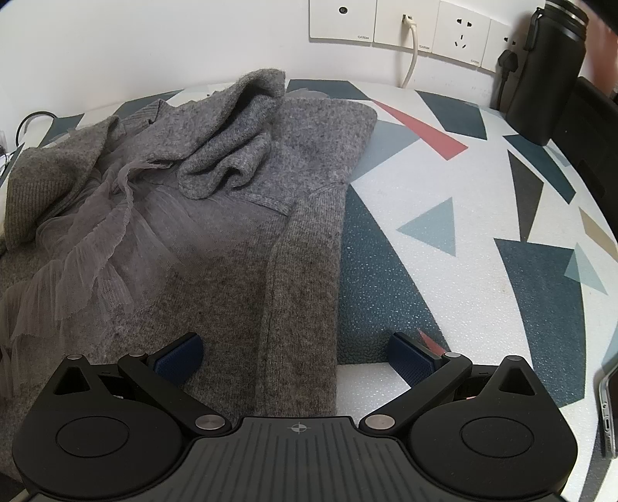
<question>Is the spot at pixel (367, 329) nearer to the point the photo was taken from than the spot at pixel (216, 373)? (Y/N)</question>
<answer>N</answer>
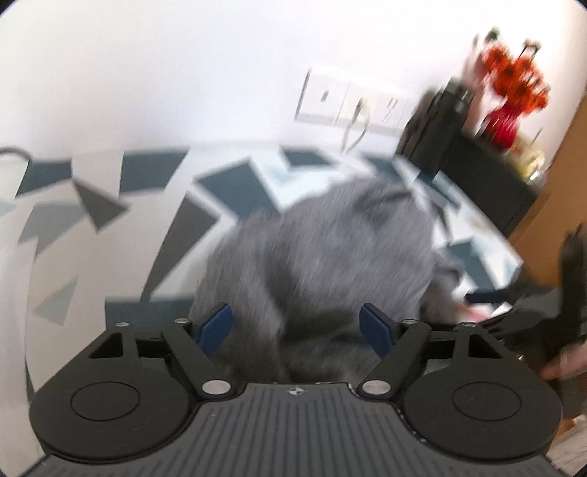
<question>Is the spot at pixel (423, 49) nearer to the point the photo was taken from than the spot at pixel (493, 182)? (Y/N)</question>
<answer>Y</answer>
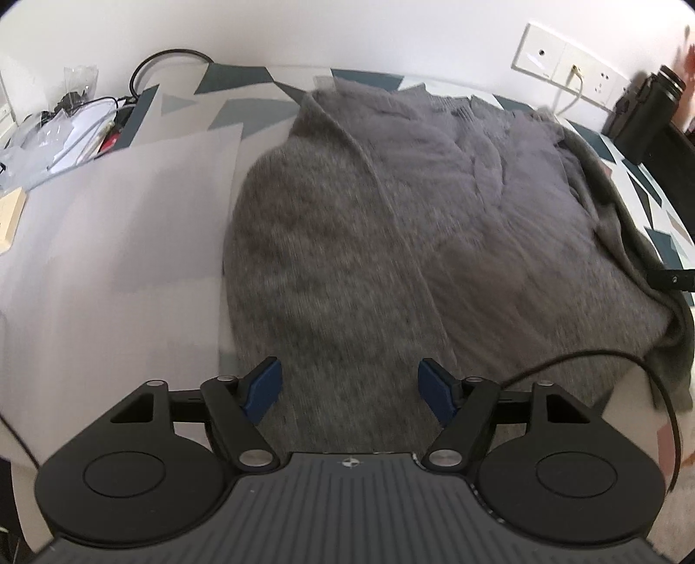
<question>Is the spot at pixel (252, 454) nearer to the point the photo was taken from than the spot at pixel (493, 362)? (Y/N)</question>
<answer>Y</answer>
